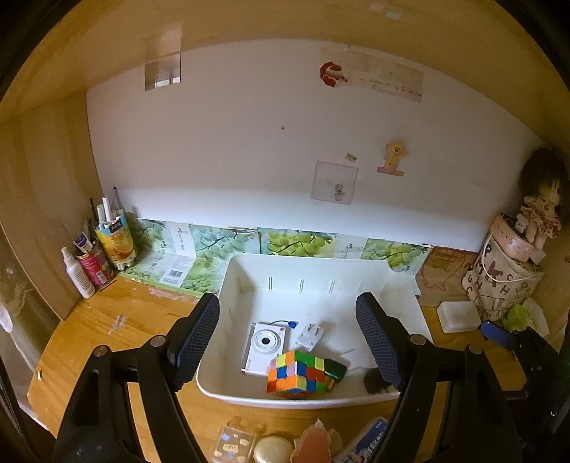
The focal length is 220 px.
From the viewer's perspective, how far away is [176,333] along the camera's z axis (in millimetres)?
75

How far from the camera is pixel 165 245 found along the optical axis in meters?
0.472

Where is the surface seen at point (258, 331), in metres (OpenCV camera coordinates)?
(-0.041, 0.144, 0.318)

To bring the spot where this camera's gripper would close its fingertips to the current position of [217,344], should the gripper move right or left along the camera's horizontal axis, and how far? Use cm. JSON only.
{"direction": "left", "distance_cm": 9.3}

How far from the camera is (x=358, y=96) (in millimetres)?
258

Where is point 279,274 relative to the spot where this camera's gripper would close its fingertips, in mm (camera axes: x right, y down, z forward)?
(-11, 30, 258)

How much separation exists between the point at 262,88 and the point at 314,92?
78 mm

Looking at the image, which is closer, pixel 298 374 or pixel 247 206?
pixel 298 374

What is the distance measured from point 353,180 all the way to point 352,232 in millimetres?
102

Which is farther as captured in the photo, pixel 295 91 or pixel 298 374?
pixel 295 91

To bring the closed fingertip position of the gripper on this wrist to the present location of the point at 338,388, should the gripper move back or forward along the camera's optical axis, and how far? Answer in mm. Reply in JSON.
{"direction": "forward", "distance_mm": 129}

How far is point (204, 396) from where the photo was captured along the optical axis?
0.239 metres

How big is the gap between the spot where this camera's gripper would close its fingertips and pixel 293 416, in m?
0.231

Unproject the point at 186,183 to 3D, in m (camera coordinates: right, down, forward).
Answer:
(-0.186, -0.103, 0.373)

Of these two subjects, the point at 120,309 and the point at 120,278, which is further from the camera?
the point at 120,278

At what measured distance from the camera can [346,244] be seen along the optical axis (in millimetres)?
411

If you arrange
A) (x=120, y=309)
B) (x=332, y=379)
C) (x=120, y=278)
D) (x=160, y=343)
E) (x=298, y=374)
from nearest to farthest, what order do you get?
(x=160, y=343)
(x=298, y=374)
(x=332, y=379)
(x=120, y=309)
(x=120, y=278)

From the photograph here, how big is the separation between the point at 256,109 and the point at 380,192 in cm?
24.3

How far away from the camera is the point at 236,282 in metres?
0.373

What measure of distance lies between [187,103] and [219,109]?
0.200ft

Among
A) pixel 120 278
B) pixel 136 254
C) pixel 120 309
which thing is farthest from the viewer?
pixel 136 254

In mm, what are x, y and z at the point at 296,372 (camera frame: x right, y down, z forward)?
(13, 157, 220)

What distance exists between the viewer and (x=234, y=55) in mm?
234

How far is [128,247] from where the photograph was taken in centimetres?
40.9

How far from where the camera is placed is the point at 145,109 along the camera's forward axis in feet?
0.941

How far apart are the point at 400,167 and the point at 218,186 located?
0.316m

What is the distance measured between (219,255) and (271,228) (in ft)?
0.468
